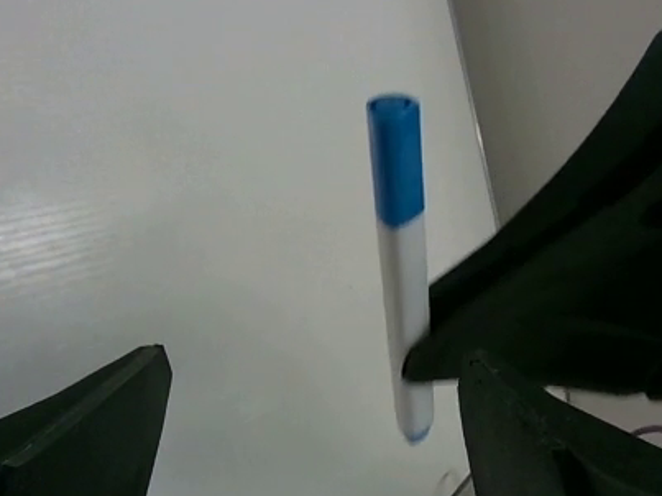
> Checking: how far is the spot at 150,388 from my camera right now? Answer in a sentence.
The depth of the spot at 150,388 is 13.6 cm.
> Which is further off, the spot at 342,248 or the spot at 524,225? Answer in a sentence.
Given the spot at 342,248 and the spot at 524,225, the farther one from the lens is the spot at 342,248.
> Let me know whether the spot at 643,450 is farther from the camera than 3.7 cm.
Yes
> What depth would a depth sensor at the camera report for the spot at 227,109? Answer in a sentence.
The distance from the camera to the spot at 227,109 comes out to 44.8 cm.
